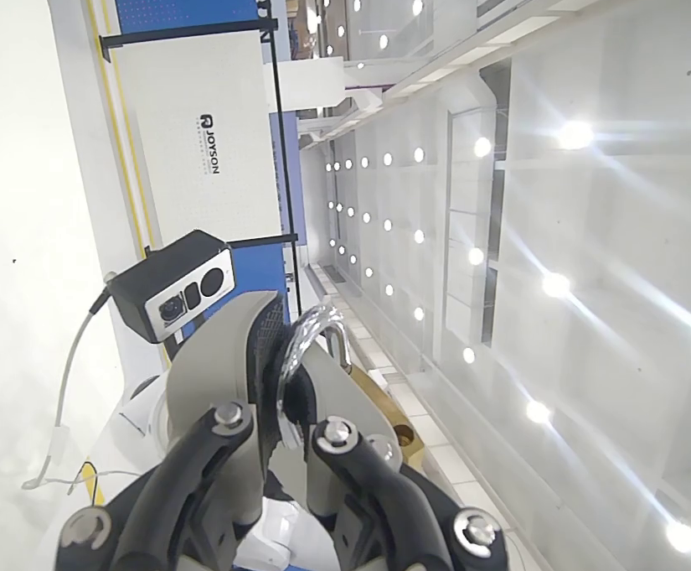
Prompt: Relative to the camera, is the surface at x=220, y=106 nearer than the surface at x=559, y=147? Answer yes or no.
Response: Yes

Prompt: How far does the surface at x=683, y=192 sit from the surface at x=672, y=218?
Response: 0.26 m

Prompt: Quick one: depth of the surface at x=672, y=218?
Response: 4.42 m

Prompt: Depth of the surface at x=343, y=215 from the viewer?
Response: 9.24 m

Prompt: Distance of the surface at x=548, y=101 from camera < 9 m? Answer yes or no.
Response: Yes

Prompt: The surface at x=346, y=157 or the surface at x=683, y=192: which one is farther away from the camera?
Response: The surface at x=346, y=157

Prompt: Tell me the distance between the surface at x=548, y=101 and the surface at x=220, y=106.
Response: 4.57 m

